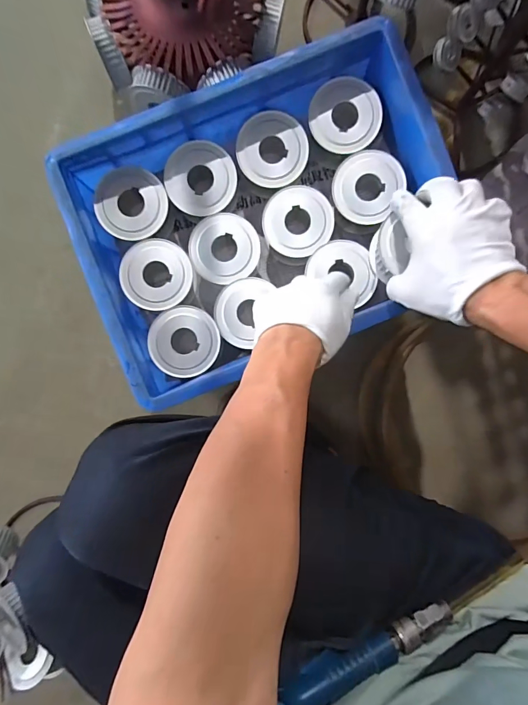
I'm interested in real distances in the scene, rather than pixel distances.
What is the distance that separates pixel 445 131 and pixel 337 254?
429 mm

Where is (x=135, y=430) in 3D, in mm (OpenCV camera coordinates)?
(-100, 61, 291)

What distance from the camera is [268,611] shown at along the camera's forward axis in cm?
20.3

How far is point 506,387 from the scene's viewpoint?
69.1cm

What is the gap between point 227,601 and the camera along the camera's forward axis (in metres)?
0.190

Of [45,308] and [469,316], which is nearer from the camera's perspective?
[469,316]

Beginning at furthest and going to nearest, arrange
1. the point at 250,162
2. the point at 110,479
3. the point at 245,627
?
1. the point at 250,162
2. the point at 110,479
3. the point at 245,627

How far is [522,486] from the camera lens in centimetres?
68.4

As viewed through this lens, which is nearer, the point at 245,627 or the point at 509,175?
the point at 245,627

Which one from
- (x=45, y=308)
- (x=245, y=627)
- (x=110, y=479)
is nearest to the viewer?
(x=245, y=627)

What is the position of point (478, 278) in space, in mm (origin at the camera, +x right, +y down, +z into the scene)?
(181, -63, 314)

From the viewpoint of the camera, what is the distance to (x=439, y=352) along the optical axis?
0.681 meters

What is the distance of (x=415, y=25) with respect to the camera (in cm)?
65.7

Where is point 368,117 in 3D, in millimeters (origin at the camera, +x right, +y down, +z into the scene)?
(122, -275, 435)

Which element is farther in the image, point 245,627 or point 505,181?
point 505,181

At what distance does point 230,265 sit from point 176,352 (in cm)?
12.3

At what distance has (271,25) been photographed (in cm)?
54.2

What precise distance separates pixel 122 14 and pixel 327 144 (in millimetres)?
375

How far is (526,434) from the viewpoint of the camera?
0.693 m

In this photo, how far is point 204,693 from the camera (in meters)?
0.168

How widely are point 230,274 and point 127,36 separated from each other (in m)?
0.401

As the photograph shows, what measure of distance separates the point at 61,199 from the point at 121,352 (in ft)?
0.574

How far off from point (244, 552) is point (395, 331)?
0.534 m
